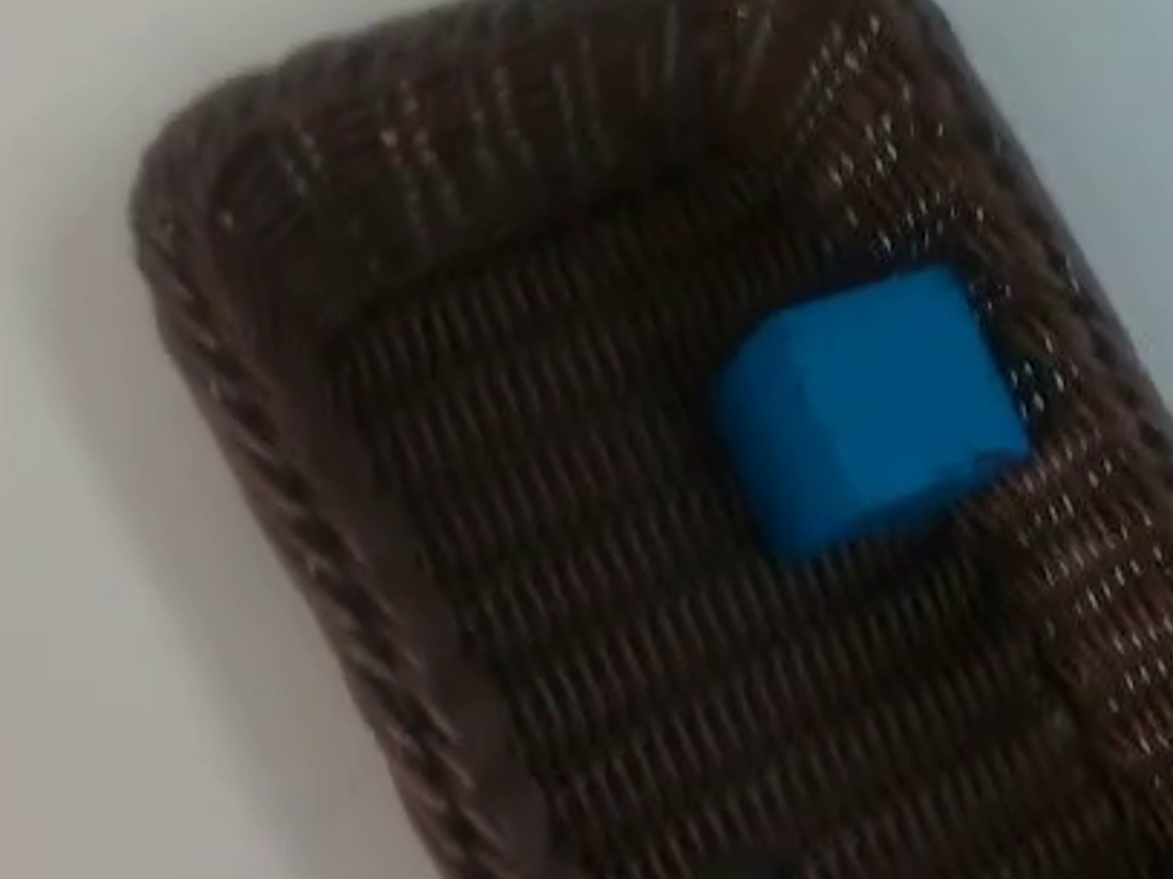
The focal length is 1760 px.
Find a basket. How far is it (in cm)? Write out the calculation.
Location: (246, 393)
Opposite edges: (392, 778), (1158, 395)
Size in the image = sqrt((1158 - 392)^2 + (778 - 395)^2) = 856 px
Real size: about 19.1 cm
Distance from the camera = focal length * real size / size in the image = 1760 * 19.1 / 856 = 39.3 cm
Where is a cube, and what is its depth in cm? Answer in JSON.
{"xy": [863, 413], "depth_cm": 39.5}
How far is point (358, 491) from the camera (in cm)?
39.1
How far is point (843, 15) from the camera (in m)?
0.422
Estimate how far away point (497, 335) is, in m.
0.437
